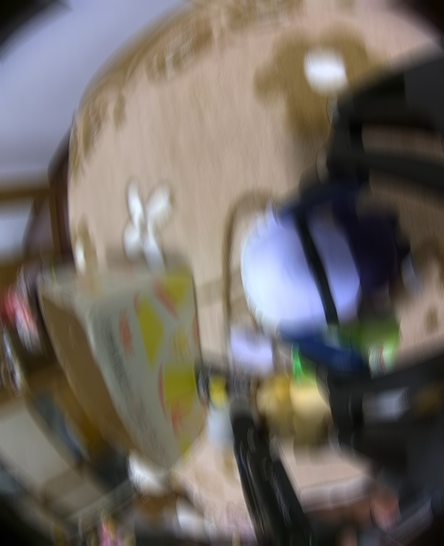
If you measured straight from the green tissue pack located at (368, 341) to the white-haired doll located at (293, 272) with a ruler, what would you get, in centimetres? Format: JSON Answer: {"result_cm": 7.2}
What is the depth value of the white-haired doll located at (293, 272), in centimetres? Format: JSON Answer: {"result_cm": 9.3}
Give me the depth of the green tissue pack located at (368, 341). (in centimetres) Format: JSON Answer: {"result_cm": 10.4}
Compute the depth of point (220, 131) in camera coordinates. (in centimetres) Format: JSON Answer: {"result_cm": 14.1}
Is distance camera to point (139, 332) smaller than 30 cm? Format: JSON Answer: {"result": true}
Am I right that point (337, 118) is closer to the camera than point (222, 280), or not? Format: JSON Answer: {"result": true}
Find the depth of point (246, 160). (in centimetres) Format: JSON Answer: {"result_cm": 13.9}
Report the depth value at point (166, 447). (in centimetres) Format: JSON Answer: {"result_cm": 15.7}
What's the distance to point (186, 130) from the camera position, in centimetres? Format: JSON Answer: {"result_cm": 15.3}
